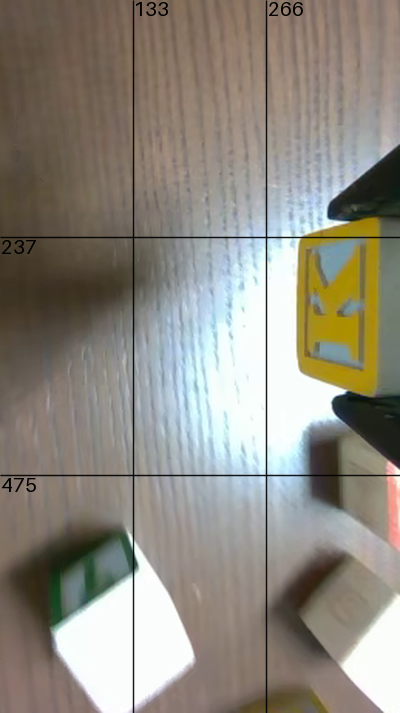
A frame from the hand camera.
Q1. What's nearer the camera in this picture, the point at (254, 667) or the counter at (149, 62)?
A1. The counter at (149, 62)

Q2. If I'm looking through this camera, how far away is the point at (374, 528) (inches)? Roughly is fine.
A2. 7in

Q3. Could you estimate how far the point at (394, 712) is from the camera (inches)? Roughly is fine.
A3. 7in

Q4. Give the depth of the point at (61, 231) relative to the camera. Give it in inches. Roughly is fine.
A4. 6in

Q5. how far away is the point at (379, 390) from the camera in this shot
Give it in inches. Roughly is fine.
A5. 3in

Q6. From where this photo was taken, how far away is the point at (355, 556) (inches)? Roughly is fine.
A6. 8in

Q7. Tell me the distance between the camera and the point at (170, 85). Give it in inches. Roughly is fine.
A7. 6in

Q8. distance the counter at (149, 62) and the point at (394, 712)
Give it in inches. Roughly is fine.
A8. 9in

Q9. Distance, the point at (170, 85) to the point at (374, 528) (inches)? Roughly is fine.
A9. 7in

